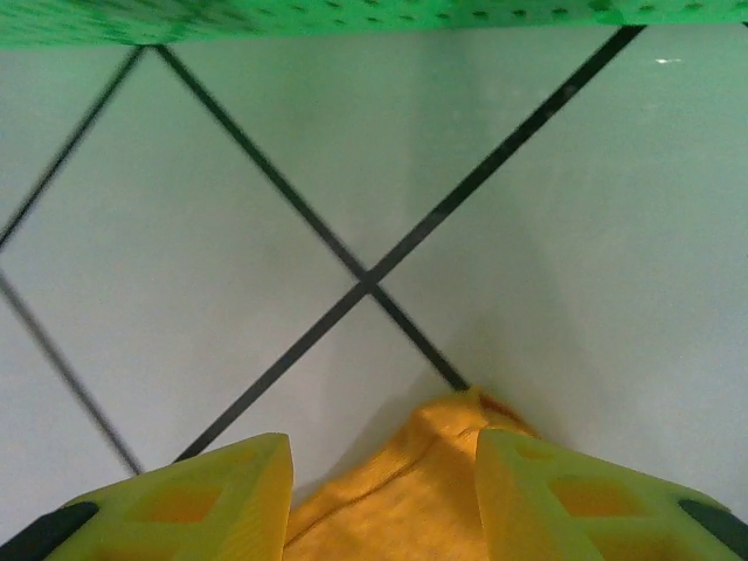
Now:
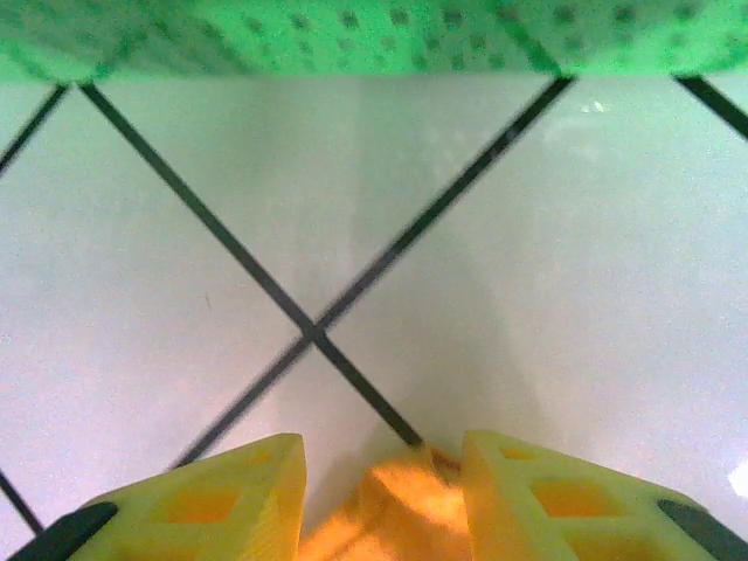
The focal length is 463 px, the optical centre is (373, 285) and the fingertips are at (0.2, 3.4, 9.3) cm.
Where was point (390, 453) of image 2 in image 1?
[437, 396]
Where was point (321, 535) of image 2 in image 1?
[370, 469]
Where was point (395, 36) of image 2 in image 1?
out of view
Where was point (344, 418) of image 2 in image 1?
[394, 363]
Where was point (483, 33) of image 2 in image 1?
out of view
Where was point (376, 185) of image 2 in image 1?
[432, 143]
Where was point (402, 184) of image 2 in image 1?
[457, 142]
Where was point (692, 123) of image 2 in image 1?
out of view
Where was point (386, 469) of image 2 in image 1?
[433, 409]
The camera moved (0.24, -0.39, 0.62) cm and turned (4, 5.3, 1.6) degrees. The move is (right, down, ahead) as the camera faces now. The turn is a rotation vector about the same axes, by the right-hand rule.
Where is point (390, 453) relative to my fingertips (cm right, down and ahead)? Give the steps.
Same point in image 1: (437, 396)
Lens distortion: small
Corrected for the turn = (437, 396) rotated by (-4, -5.3, -1.6) degrees = (398, 428)
Shift in y = 428 - 453 = -25 px
Pixels from centre = 428 - 285 = 143 px
Depth = (focal length * move down - pixels from centre * move ahead) / shift = (463 * (-0.39) - 143 * 0.62) / (-25) = (-180.57 - 88.66) / (-25) = -269.23 / (-25) = 10.8 cm
Right of the camera = (x - centre x) * depth / focal length = (390 - 373) * 10.8 / 463 = 0.4 cm
Down from the camera = (y - centre y) * depth / focal length = (453 - 285) * 10.8 / 463 = 3.9 cm
Offset = (right, down, depth) - fingertips = (0.4, 3.9, 10.8) - (0.2, 3.4, 9.3) = (0.2, 0.5, 1.5) cm
Between the fingers? maybe
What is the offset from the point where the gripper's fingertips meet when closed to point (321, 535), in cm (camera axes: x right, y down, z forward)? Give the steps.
Same point in image 1: (370, 469)
Lens distortion: small, but the shift is too small to rely on once the turn is undone
Depth by eye: about 10.9 cm
Right of the camera = (x - centre x) * depth / focal length = (321 - 373) * 10.9 / 463 = -1.2 cm
Down from the camera = (y - centre y) * depth / focal length = (535 - 285) * 10.9 / 463 = 5.9 cm
Offset = (right, down, depth) - fingertips = (-1.2, 5.9, 10.9) - (0.2, 3.4, 9.3) = (-1.4, 2.5, 1.6) cm
Between the fingers? no
